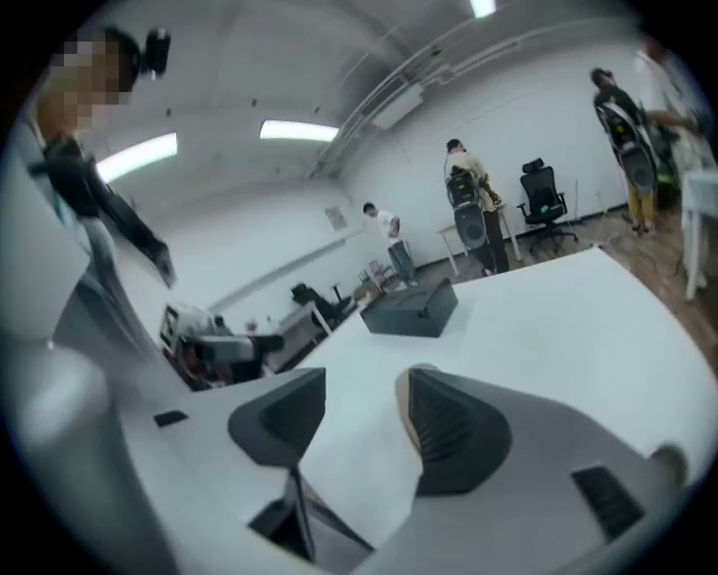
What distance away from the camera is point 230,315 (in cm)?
217.9

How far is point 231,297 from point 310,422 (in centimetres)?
295.7

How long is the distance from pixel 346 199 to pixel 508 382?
443.6 centimetres

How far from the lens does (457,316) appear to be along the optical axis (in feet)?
1.21

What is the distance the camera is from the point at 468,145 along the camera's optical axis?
2.01 metres

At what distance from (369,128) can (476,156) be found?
2.14 meters

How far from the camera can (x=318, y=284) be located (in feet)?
10.42

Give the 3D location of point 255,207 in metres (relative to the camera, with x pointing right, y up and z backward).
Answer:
(-1.956, 1.395, -2.580)

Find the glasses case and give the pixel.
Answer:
(403, 392)

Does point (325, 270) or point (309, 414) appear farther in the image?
point (325, 270)

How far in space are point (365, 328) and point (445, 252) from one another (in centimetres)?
316.4

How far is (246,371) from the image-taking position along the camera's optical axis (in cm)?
19.0

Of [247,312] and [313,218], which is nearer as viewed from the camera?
[247,312]

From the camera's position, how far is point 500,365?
0.20m

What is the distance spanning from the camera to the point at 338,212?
3.72m

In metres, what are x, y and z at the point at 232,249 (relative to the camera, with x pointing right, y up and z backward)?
(-2.111, 0.566, -2.297)

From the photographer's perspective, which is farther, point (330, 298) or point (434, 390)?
point (330, 298)

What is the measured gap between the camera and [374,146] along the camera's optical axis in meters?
3.01
